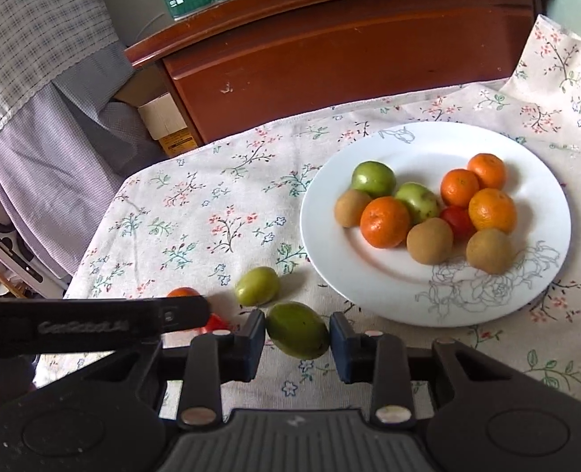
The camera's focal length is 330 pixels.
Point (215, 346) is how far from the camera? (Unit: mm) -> 88
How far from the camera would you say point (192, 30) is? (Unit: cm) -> 28.3
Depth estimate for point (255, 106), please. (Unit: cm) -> 36.5
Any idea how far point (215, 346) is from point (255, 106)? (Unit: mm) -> 333
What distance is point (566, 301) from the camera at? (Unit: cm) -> 14.5
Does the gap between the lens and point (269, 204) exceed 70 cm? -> No.
